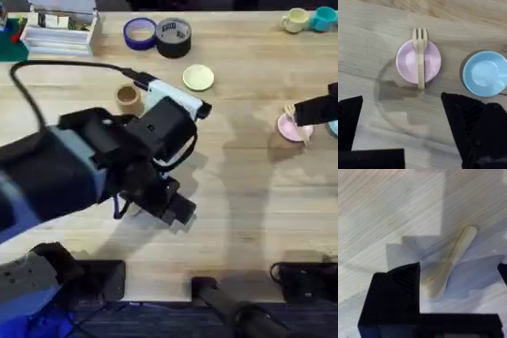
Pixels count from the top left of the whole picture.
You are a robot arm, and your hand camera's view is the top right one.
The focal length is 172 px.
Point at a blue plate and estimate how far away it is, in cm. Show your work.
Location: (486, 73)
Edges: (485, 50), (485, 96)
Apparent size = 96 − 50 = 46 px
Physical size ≈ 8.0 cm
Depth = focal length × physical size / apparent size = 172 × 8.0 / 46 = 29.9 cm
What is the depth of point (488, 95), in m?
0.297
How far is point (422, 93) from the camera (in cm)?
32.1
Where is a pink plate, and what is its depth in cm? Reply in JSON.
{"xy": [410, 61], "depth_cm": 30.8}
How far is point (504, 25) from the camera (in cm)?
29.0
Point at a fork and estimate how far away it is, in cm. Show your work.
Location: (419, 56)
Edges: (420, 27), (420, 93)
Apparent size = 93 − 27 = 66 px
Physical size ≈ 11.7 cm
Depth = focal length × physical size / apparent size = 172 × 11.7 / 66 = 30.5 cm
